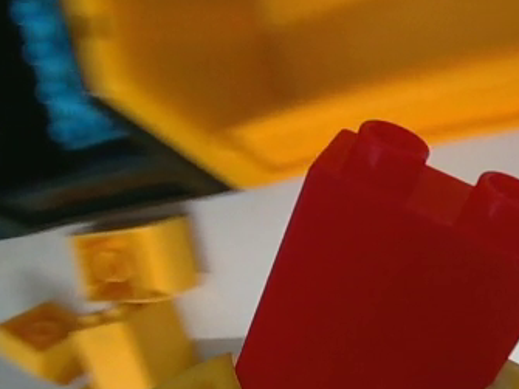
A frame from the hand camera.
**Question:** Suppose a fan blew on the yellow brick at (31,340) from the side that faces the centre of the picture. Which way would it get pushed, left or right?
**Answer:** left

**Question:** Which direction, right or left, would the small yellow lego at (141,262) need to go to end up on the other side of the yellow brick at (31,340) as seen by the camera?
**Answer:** left

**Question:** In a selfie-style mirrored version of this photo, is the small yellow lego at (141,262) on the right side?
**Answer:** yes

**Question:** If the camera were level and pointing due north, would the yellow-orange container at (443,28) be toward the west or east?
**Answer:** east

